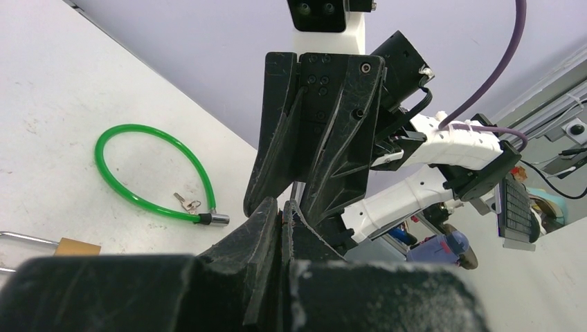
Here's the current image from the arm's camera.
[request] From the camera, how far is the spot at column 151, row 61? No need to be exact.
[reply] About 30 inches.
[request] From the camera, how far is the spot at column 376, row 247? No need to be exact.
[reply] About 37 inches.
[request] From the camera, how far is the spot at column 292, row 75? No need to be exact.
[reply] About 8 inches.
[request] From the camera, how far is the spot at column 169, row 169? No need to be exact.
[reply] About 22 inches.
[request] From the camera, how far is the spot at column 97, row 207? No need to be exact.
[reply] About 17 inches.
